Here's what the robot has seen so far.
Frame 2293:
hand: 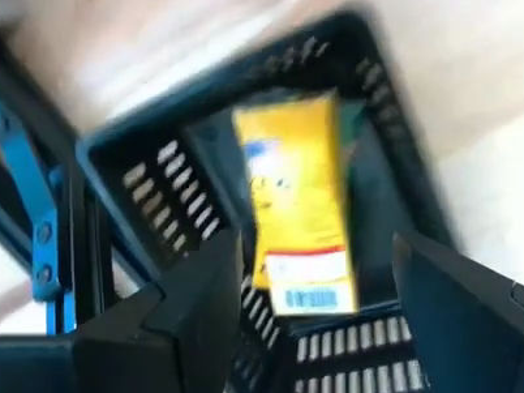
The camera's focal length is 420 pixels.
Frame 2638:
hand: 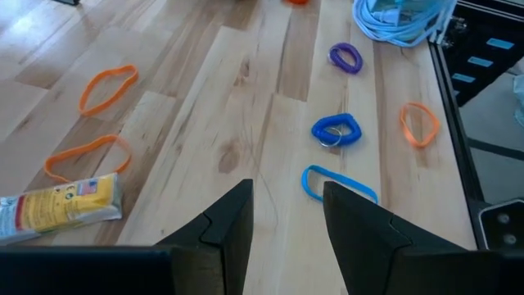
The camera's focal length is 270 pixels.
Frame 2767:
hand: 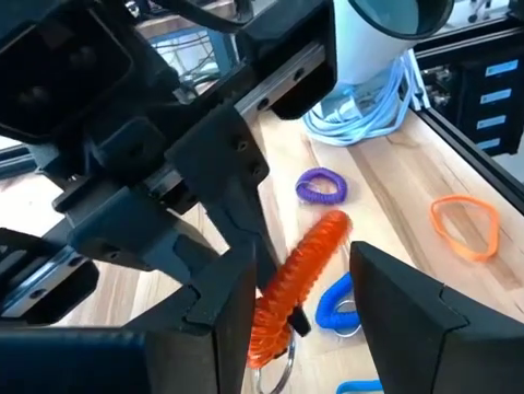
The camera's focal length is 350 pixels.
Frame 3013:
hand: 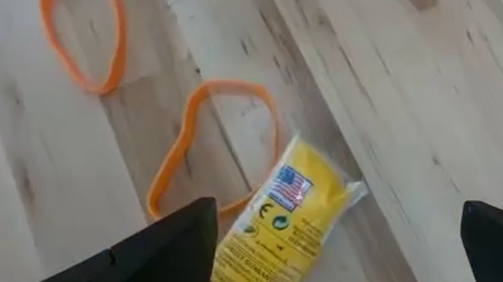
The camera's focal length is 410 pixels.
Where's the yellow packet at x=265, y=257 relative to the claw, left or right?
left
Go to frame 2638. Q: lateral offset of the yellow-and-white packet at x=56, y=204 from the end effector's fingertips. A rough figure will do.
16 centimetres left
